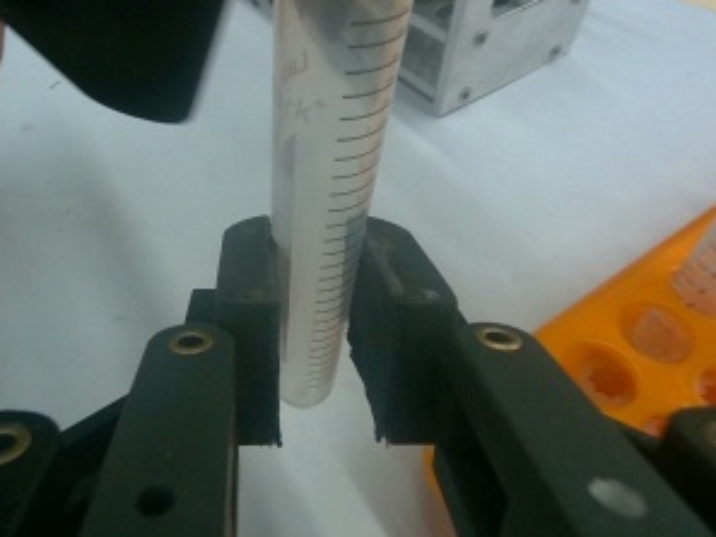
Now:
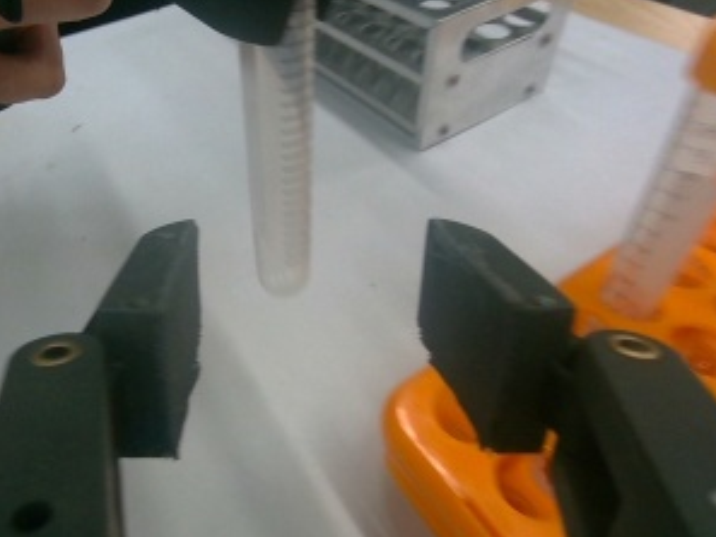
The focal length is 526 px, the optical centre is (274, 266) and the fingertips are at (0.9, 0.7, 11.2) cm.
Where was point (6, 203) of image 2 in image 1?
out of view
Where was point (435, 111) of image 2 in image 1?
[458, 73]
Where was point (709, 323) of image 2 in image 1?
out of view
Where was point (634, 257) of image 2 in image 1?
out of view
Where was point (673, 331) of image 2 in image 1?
out of view
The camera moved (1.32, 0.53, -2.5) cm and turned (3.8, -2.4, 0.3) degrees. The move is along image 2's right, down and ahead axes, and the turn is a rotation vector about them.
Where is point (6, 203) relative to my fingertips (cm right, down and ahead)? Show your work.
Same point in image 1: out of view, so can't triangulate
Estimated depth ~ 30.1 cm
Right of the camera ~ -15.5 cm
Down from the camera ~ -3.7 cm
Offset = (right, down, depth) - fingertips = (-15.5, -3.7, 30.1) - (0.9, 0.7, 11.2) = (-16.4, -4.4, 18.9) cm
Is that point where the fingertips would close? no
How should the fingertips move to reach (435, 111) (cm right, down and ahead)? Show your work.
Same point in image 1: (458, 73)
Lens distortion: small
Without the rotation = (458, 73) rotated by (-3.8, 2.4, -0.3) degrees = (478, 108)
Parallax in x = 478 - 435 = 43 px
Pixels from centre = 478 - 274 = 204 px
Depth = (focal length * move right - pixels from centre * move ahead) / parallax = (526 * 1.32 - 204 * (-2.5)) / 43 = (694.32 - (-510)) / 43 = 1204.32 / 43 = 28.0 cm
Right of the camera = (x - centre x) * depth / focal length = (435 - 274) * 28.0 / 526 = 8.6 cm
Down from the camera = (y - centre y) * depth / focal length = (111 - 266) * 28.0 / 526 = -8.3 cm
Offset = (right, down, depth) - fingertips = (8.6, -8.3, 28.0) - (0.9, 0.7, 11.2) = (7.7, -9.0, 16.8) cm
Is that point where the fingertips would close? no
